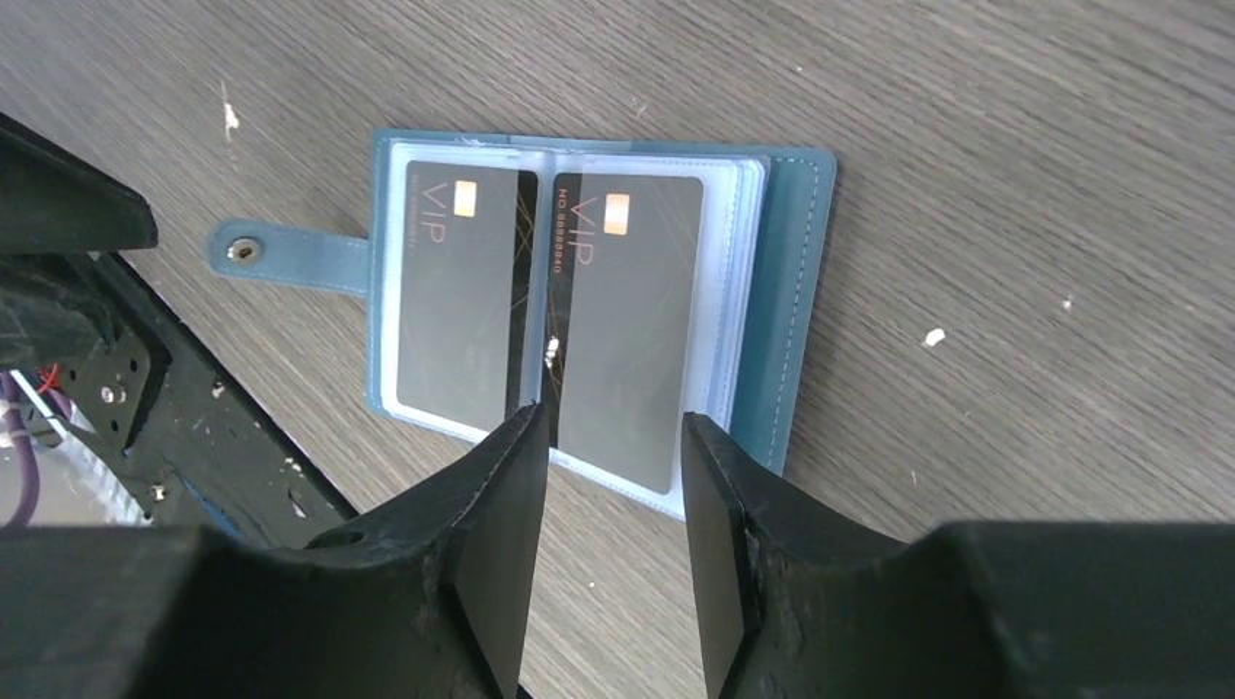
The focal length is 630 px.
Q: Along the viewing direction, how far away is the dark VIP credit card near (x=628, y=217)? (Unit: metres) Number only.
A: 0.176
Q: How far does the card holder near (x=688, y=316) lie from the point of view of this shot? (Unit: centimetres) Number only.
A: 17.2
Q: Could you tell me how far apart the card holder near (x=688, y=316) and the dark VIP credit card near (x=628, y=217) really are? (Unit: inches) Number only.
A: 1.3
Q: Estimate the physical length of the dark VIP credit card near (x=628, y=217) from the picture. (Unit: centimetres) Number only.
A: 8.6
